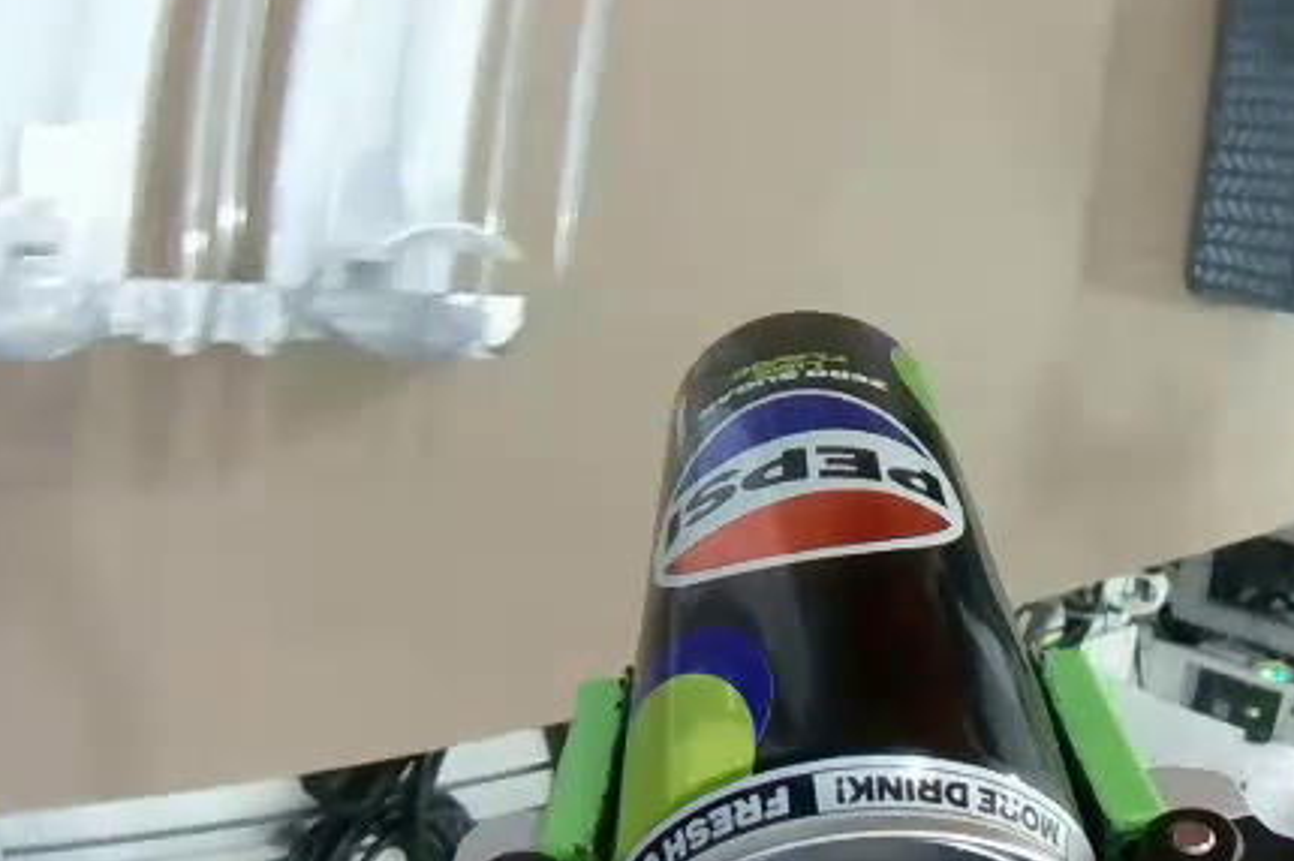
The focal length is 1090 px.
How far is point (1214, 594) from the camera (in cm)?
275.6
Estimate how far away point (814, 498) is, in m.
0.134
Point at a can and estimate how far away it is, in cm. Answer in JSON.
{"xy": [859, 859], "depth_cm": 9.0}
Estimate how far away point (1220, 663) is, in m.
2.687
